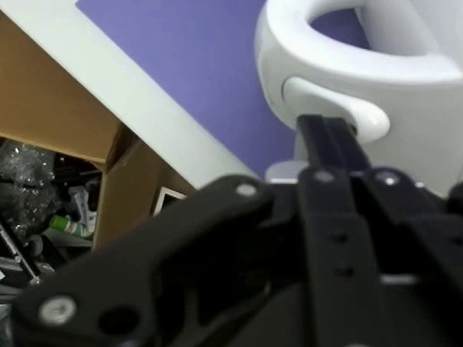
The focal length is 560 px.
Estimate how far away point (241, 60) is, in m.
0.369
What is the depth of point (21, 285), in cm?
92.3
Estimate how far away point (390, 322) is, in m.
0.077
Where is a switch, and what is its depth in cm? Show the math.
Location: (341, 105)
Edge pixels: (281, 93), (388, 131)
Size in pixels = √((388 - 281)² + (131 - 93)²) = 114 px
Real size ≈ 3.8 cm
Depth = focal length × real size / size in pixels = 560 × 3.8 / 114 = 18.7 cm
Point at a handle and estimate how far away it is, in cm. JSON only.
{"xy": [283, 17], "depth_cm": 21.3}
